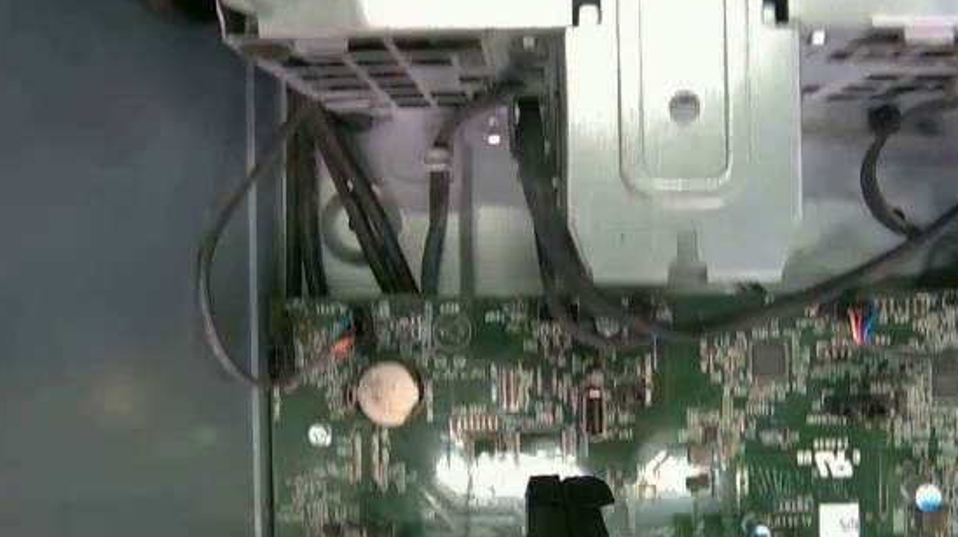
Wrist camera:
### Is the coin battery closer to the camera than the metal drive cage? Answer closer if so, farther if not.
farther

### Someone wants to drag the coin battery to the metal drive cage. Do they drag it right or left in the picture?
right

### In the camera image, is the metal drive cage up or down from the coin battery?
up

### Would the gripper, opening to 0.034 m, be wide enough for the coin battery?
yes

